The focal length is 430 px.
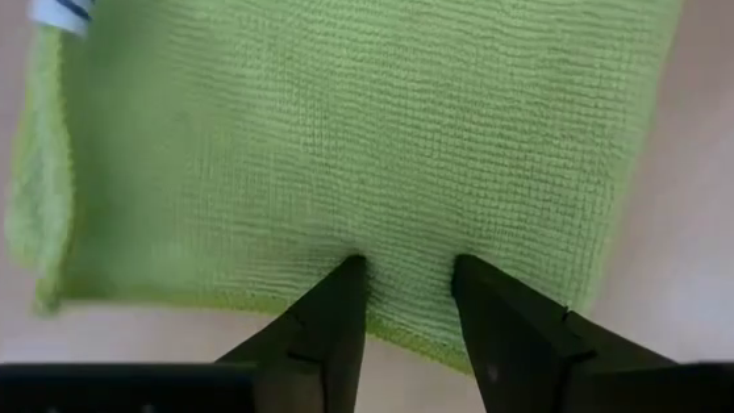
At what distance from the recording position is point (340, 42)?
9.7cm

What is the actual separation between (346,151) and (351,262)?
2.6 centimetres

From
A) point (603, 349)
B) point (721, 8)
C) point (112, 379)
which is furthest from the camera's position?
point (721, 8)

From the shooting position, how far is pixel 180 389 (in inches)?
1.38

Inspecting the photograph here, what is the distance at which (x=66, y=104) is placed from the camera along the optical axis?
101mm

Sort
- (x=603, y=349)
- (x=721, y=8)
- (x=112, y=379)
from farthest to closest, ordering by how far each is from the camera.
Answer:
(x=721, y=8) > (x=603, y=349) > (x=112, y=379)

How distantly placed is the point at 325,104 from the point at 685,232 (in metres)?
0.088

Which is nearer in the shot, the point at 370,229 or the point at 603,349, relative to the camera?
the point at 603,349

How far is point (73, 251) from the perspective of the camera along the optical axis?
0.349ft

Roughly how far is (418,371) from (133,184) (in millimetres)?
86

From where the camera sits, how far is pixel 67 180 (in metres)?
0.103

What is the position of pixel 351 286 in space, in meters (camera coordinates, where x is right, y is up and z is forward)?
(-0.003, -0.016, 0.087)

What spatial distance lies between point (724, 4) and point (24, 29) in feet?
0.505

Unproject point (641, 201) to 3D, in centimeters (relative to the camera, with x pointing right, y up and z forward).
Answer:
(6.3, 0.1, 9.7)

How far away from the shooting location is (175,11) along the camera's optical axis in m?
0.100

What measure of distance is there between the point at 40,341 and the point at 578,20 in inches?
5.95

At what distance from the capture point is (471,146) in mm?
99

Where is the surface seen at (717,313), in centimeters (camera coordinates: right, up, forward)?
(8.3, -2.5, 10.0)

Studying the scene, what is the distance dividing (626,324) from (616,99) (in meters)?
0.053

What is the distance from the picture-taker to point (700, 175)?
0.312 ft

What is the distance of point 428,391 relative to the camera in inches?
4.22

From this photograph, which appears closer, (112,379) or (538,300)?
(112,379)
